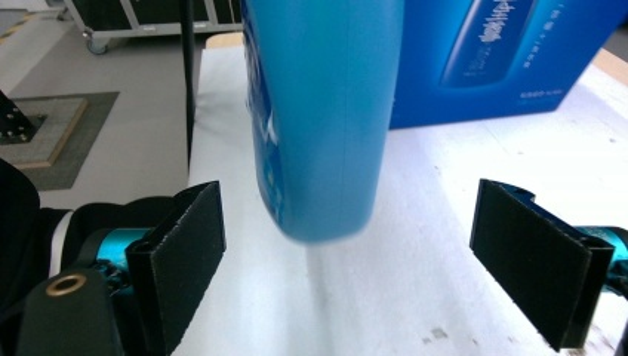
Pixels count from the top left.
[request] Please give distance of the box near (511,51) from the surface at (582,25). [meters] Roughly is fine. Return JSON.
[reply] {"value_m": 0.06}
[request] Is the surface at (566,37) more in the foreground than the surface at (391,330)? Return JSON.
[reply] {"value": false}
[request] Tell me if the surface at (446,49) is nearer to the camera than 0.1 meters. Return JSON.
[reply] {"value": false}
[request] How far is the surface at (517,264) to the surface at (566,37)? [meters] Roughly is fine. Return JSON.
[reply] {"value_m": 0.29}
[request] How far into the scene is the box near (511,51), counting from the camera? [meters] Roughly is fine. Return JSON.
[reply] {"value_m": 0.28}
[request] I'd like the distance from the camera to the surface at (517,264). [meters] Roughly is fine. Return JSON.
[reply] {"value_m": 0.08}
